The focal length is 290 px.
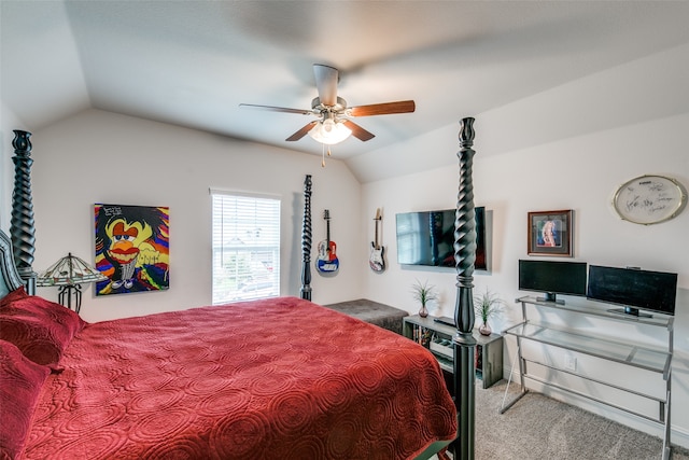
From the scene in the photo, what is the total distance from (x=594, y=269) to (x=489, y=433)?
150 cm

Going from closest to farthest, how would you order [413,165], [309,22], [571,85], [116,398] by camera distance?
[116,398], [309,22], [571,85], [413,165]

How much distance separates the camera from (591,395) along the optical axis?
2.47 metres

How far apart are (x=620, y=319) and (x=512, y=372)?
3.73ft

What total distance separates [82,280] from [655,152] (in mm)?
4495

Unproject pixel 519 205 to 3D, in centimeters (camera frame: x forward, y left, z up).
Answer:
(295, -175, 25)

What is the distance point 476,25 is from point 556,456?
2.74 meters

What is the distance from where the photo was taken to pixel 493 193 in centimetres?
316

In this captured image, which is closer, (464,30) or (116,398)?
(116,398)

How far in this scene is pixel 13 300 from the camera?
155 cm

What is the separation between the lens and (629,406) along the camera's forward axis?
2303 millimetres

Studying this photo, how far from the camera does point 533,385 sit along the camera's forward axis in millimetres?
2807

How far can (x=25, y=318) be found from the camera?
54.0 inches

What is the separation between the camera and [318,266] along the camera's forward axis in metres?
4.25

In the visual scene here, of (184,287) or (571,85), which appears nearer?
(571,85)

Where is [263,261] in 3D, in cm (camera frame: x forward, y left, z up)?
(385, 106, -41)

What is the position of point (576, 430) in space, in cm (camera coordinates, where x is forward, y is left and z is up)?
(222, -175, -151)

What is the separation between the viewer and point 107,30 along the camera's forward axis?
1686mm

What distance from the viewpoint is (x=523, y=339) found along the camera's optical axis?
2859 mm

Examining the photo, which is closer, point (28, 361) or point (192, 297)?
point (28, 361)

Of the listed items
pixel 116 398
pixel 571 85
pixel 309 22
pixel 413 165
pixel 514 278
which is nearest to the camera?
pixel 116 398

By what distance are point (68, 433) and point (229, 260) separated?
2.74 m

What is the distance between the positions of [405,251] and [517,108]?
2.08 m
